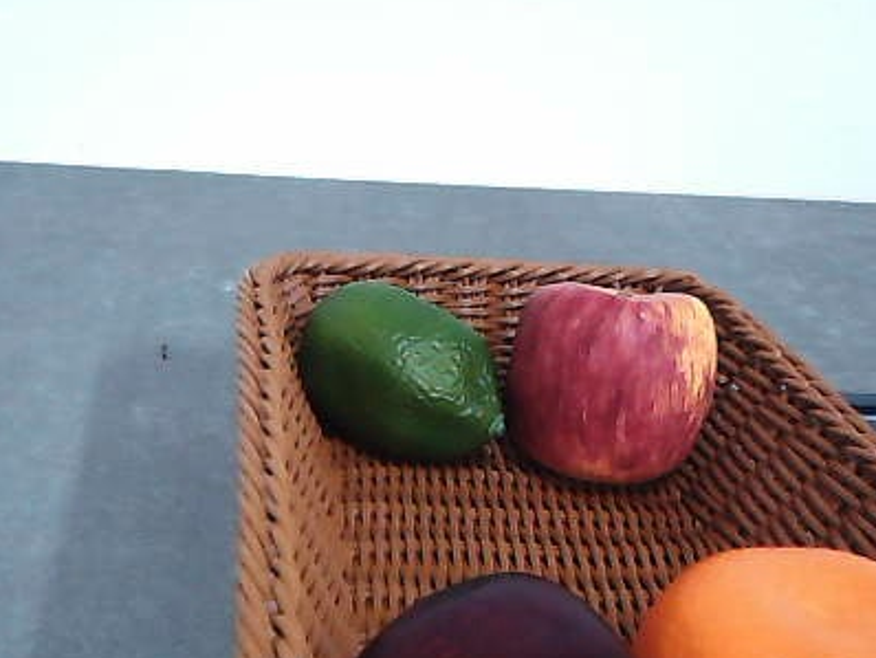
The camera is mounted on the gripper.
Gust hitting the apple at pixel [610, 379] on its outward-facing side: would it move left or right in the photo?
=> Left
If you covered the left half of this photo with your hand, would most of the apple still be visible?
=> Yes
